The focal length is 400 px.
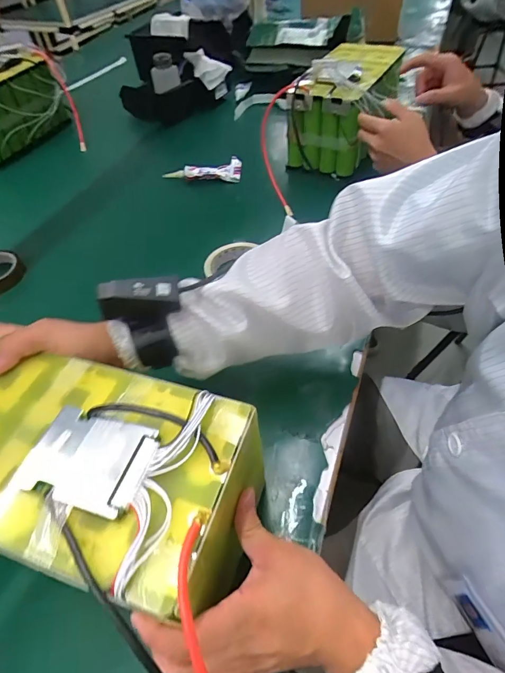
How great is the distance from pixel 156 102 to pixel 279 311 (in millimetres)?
803

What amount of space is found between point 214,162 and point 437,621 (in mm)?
1095

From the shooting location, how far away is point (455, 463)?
356 mm

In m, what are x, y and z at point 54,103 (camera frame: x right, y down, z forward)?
(-0.449, -0.530, 0.917)

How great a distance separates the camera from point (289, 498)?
0.400m

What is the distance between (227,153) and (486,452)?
41.23 inches

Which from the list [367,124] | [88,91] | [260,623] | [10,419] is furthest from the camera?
[88,91]

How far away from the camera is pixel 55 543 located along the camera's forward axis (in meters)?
0.244

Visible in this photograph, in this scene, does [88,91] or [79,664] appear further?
[88,91]

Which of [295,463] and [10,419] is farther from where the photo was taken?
[295,463]

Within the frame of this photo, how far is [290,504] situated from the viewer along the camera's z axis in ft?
1.300

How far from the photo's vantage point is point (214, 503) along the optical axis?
25.9 centimetres

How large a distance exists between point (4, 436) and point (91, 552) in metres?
0.118

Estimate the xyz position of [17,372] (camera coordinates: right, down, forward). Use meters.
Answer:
(-0.196, 0.030, 0.336)

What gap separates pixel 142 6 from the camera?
2169mm

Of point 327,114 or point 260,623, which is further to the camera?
point 327,114

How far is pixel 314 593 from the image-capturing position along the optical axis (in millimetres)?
273

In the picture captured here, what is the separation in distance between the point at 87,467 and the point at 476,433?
29.0 cm

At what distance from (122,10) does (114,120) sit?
143.8 centimetres

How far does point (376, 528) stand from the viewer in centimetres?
51.5

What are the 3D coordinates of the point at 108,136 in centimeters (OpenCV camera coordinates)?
(-38.9, -53.8, 108.7)

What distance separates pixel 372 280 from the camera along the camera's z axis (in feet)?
1.167

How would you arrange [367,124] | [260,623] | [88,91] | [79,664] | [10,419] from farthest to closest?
[88,91] → [367,124] → [79,664] → [10,419] → [260,623]
